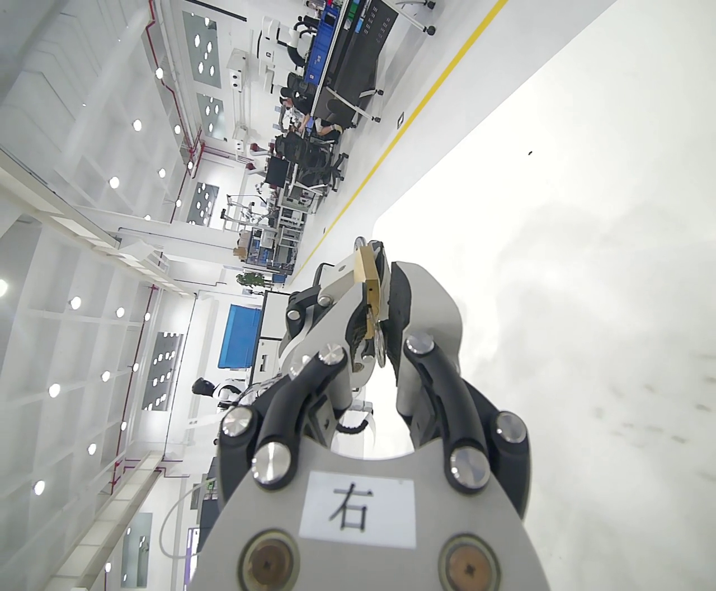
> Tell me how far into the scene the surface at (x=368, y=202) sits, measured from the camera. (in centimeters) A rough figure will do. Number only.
279
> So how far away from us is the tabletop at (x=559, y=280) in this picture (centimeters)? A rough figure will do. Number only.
23
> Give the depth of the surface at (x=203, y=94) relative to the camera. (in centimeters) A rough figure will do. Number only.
539
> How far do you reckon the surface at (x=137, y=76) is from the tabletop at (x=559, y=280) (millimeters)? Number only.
5821
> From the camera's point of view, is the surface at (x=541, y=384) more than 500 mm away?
no
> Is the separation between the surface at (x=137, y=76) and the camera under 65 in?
no
